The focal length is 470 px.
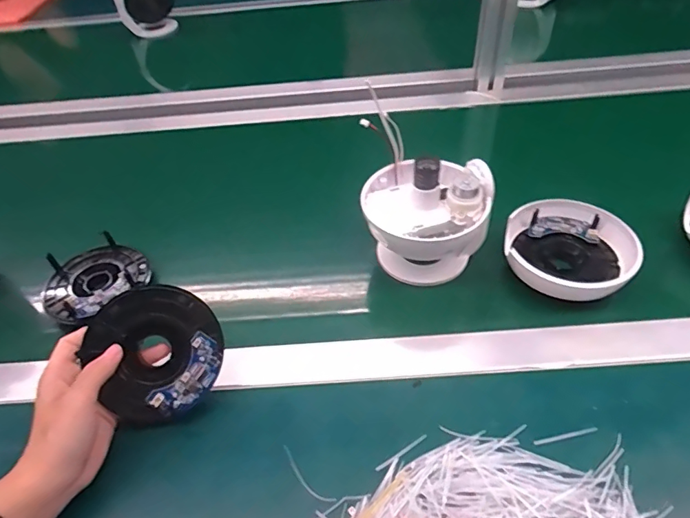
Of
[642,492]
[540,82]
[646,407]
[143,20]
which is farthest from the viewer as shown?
[143,20]

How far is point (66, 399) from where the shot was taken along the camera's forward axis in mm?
320

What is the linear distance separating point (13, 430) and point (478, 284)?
1.453 ft

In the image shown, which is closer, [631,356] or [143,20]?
[631,356]

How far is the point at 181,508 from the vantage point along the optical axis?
1.095 ft

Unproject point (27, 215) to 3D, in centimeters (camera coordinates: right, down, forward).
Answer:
(-52.3, -7.1, 77.3)

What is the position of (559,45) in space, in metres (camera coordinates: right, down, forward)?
(0.559, -0.556, 1.222)

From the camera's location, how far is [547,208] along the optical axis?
0.48 meters

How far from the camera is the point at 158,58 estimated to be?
1.10 meters

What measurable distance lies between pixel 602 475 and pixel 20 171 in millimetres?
849

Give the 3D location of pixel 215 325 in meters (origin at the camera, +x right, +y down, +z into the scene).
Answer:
(-0.107, 0.055, 0.389)

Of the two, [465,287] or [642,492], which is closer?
[642,492]

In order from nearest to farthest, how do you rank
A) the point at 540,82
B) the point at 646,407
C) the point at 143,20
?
the point at 646,407 → the point at 540,82 → the point at 143,20

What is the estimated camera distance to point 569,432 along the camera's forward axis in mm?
353

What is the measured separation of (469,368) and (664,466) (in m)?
0.15

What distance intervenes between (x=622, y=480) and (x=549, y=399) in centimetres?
7.0

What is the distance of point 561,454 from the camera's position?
34.0 centimetres

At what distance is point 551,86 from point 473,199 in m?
0.46

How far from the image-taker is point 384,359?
40.2 centimetres

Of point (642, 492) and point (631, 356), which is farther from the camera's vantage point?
point (631, 356)

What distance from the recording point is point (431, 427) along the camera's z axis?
1.192 feet

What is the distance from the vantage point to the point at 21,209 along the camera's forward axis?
76.0cm

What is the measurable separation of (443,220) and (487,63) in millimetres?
411
